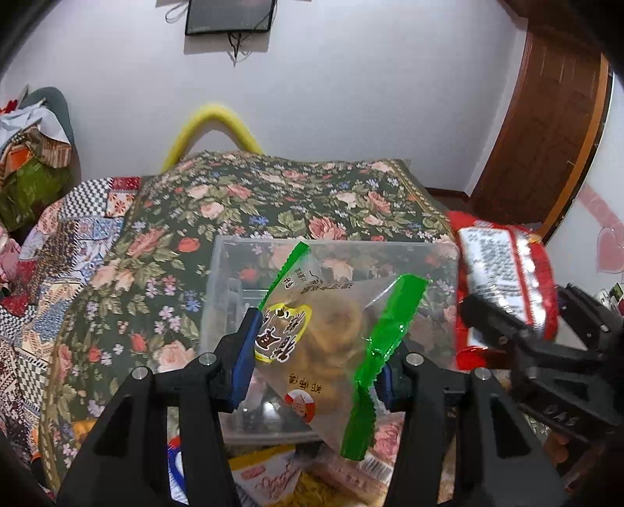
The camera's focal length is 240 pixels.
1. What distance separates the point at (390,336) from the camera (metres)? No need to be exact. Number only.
0.07
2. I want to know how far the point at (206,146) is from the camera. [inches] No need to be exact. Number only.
43
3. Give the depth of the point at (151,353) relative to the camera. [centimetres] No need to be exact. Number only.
18
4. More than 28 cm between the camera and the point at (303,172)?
Yes
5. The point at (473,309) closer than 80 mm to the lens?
No
